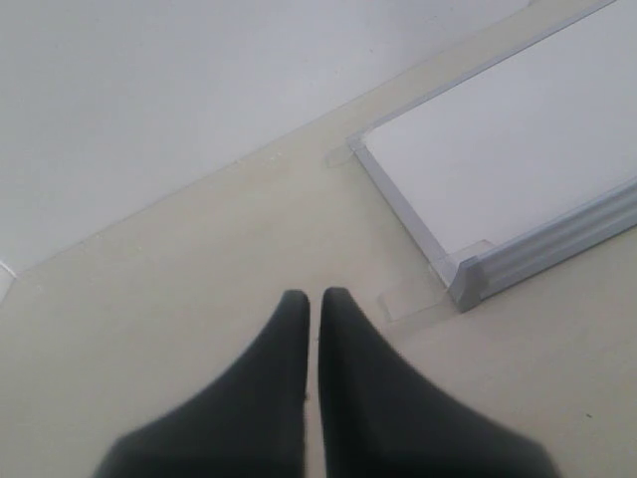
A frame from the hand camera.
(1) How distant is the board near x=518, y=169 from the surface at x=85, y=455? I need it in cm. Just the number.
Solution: 40.7
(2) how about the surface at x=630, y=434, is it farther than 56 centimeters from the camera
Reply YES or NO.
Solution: NO.
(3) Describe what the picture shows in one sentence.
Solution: Two dark, blurry gripper fingers point toward a beige surface, with a grey-framed whiteboard-like panel at the upper right and a paler area at the upper left.
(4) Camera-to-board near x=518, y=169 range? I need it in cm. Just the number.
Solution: 39.2
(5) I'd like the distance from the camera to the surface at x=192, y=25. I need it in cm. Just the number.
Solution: 59.3
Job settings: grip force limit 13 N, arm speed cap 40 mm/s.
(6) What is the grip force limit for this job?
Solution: 13 N
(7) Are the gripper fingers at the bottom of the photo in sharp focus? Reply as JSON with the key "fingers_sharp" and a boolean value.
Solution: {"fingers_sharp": false}
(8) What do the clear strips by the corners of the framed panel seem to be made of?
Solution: They seem to be made of transparent plastic, like clear tape.
